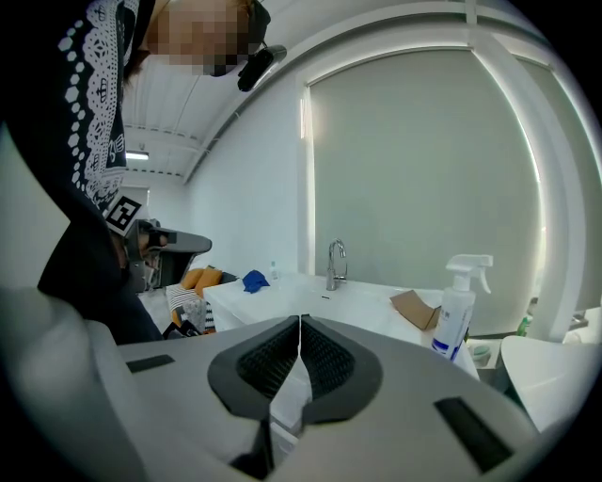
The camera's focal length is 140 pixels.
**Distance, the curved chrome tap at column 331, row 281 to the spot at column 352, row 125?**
~1050 millimetres

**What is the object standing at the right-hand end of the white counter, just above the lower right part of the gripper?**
A white spray bottle

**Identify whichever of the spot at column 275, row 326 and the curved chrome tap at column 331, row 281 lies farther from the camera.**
The curved chrome tap at column 331, row 281

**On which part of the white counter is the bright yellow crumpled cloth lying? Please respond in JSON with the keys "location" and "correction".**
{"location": "towards the left end of the counter", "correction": "The crumpled cloth is blue, not yellow."}

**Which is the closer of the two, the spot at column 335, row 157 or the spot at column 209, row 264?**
The spot at column 335, row 157

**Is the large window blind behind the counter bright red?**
No, the large blind is a pale greyish-green colour.

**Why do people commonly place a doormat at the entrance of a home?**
A doormat allows people to wipe dirt and moisture from their shoes before they enter.

